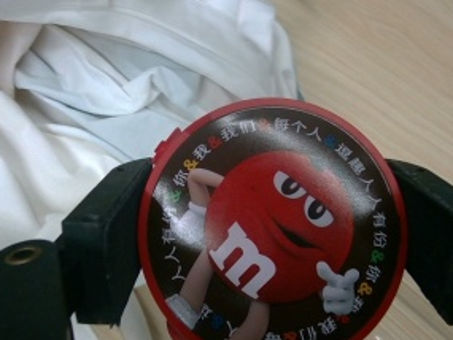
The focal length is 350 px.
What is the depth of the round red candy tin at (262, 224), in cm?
8.0
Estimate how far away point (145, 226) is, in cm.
7.8
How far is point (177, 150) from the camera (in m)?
0.08
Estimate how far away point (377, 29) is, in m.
0.35
